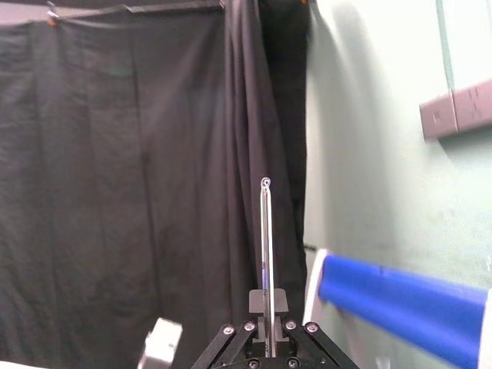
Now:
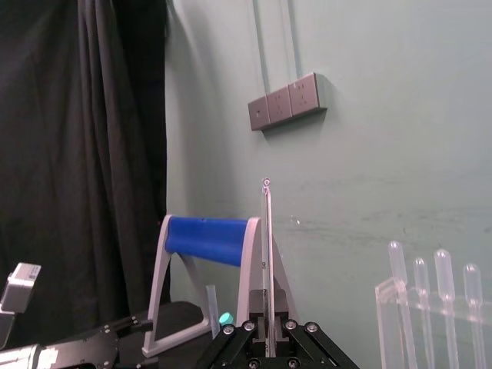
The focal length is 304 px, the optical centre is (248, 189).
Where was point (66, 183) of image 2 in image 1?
[208, 198]
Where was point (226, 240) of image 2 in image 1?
[434, 316]
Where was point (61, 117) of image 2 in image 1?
[207, 134]
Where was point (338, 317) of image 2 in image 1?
out of view
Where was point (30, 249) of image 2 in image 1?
[175, 260]
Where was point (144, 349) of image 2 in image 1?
out of view
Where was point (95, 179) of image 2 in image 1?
[235, 196]
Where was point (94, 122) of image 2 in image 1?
[237, 138]
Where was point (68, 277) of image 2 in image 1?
[205, 292]
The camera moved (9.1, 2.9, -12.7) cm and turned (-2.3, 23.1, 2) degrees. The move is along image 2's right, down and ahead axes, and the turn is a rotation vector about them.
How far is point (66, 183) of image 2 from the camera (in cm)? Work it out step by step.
Same point in image 1: (208, 198)
Lens distortion: small
Without the rotation = (208, 198) rotated by (2.3, -23.1, -2) degrees = (69, 190)
Disparity in y = 190 - 183 = 7 px, too small to triangulate
Estimated depth: about 113.9 cm
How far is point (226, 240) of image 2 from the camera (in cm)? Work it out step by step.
Same point in image 1: (434, 316)
Lens distortion: small
Without the rotation = (434, 316) rotated by (2.3, -23.1, -2) degrees = (295, 282)
Disparity in x = 295 - 226 = 69 px
Pixels from centre = 295 - 248 = 47 px
Depth = (focal length * move right - pixels from centre * move ahead) / disparity = (304 * 9.1 - 47 * (-12.7)) / 69 = (2766.4 - (-596.9)) / 69 = 3363.3 / 69 = 48.7 cm
